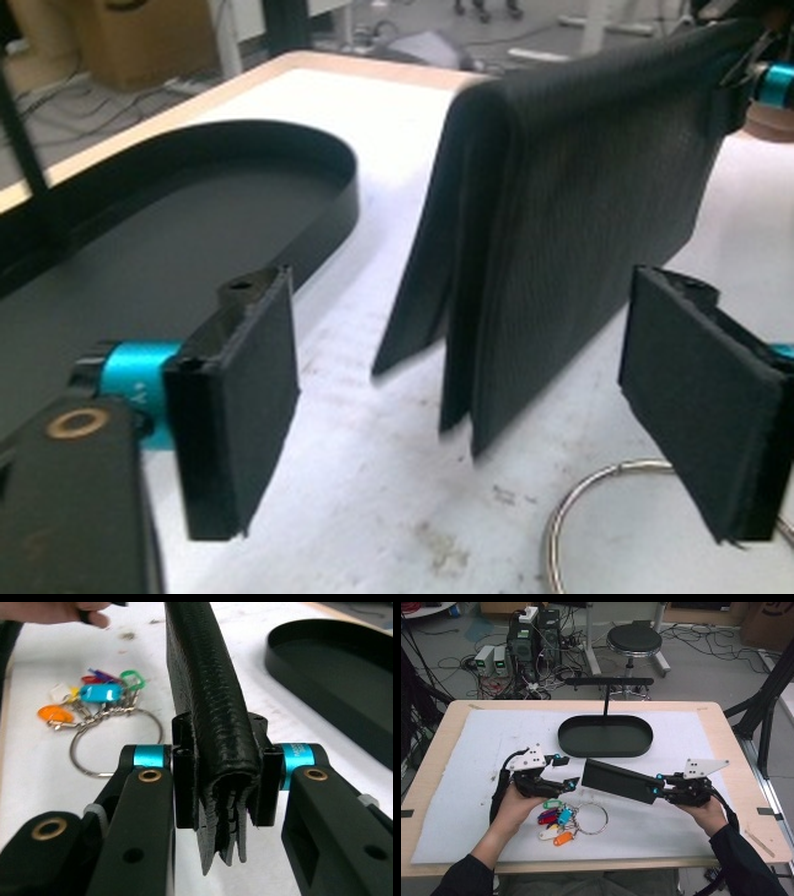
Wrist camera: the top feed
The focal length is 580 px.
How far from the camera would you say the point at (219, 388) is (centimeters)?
About 7.5 cm from the camera.
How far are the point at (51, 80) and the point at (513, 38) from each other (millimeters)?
It comes to 2150 mm.
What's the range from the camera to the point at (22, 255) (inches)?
Around 12.6 in.
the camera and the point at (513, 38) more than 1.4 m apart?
yep
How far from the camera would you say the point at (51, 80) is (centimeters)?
Maybe 249.4 cm.
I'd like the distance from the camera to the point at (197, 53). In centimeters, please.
Somewhere near 250.6 cm.
